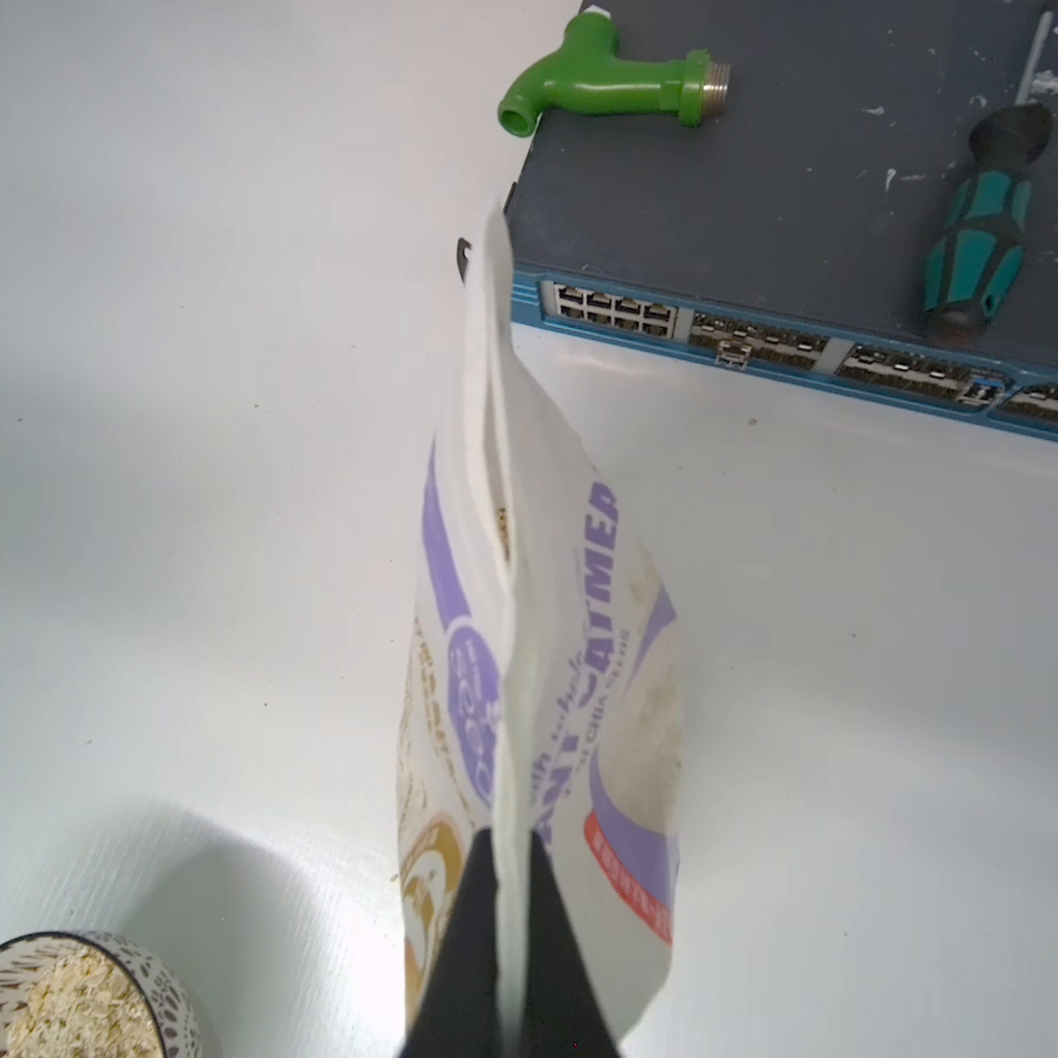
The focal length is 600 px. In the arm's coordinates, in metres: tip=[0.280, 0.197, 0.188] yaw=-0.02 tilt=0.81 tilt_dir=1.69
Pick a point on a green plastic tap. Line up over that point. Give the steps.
Green plastic tap: pixel (614, 93)
Going straight down, the gripper lands at: (564, 788)
Offset right in the picture ≈ 0.034 m
Offset up in the picture ≈ 0.286 m
Picture right, in the arm's axes = (cos(yaw), sin(yaw)) = (cos(-0.02), sin(-0.02)) = (1.000, -0.020)
Picture up, in the arm's axes = (-sin(yaw), cos(yaw)) = (0.020, 1.000)
Move = offset right · picture right + offset up · picture up = 0.034 · (1.000, -0.020) + 0.286 · (0.020, 1.000) = (0.040, 0.285) m
New position = tip + move = (0.280, 0.197) + (0.040, 0.285) = (0.320, 0.482) m
Length of the move = √(0.040² + 0.285²) = 0.288 m
Lined up already (within 0.02 m)? 0.288 ≥ 0.02, so no
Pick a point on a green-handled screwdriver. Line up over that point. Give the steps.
Green-handled screwdriver: pixel (980, 247)
Going straight down, the gripper lands at: (564, 788)
Offset right in the picture ≈ 0.160 m
Offset up in the picture ≈ 0.177 m
Picture right, in the arm's axes = (cos(yaw), sin(yaw)) = (cos(-0.02), sin(-0.02)) = (1.000, -0.020)
Picture up, in the arm's axes = (-sin(yaw), cos(yaw)) = (0.020, 1.000)
Move = offset right · picture right + offset up · picture up = 0.160 · (1.000, -0.020) + 0.177 · (0.020, 1.000) = (0.164, 0.174) m
New position = tip + move = (0.280, 0.197) + (0.164, 0.174) = (0.444, 0.371) m
Length of the move = √(0.164² + 0.174²) = 0.239 m
Lined up already (within 0.02 m)? 0.239 ≥ 0.02, so no
